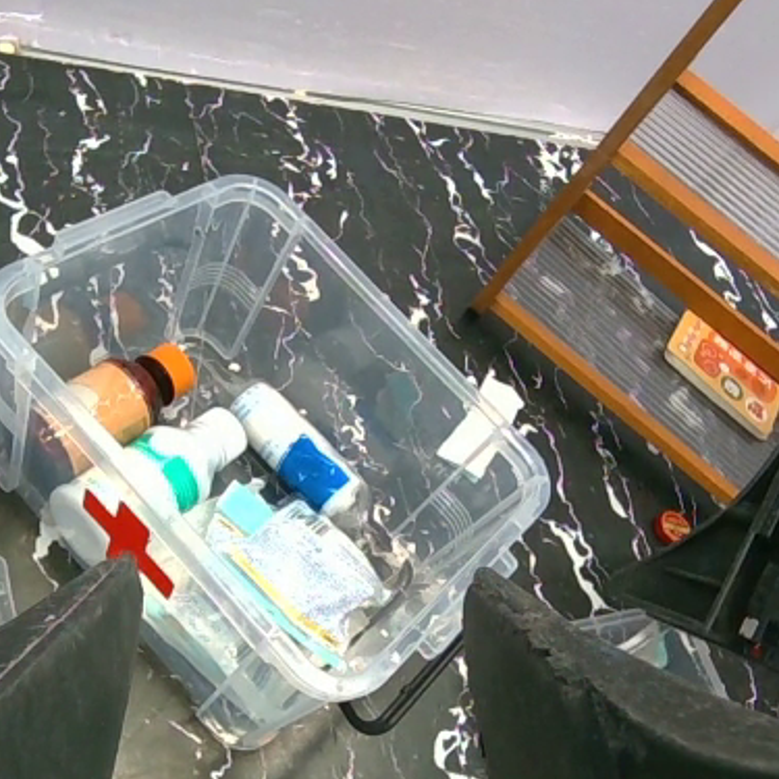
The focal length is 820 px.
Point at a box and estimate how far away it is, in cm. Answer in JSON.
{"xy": [374, 391], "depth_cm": 42.1}
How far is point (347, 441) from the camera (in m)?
0.457
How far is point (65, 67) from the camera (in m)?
0.560
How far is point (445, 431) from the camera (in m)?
0.397
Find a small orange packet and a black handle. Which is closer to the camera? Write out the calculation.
Small orange packet: pixel (728, 374), depth ≈ 64.0 cm
Black handle: pixel (395, 705), depth ≈ 41.5 cm
Compare the depths: 41.5 < 64.0
Answer: black handle
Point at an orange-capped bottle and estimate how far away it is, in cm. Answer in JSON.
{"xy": [131, 389], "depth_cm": 40.2}
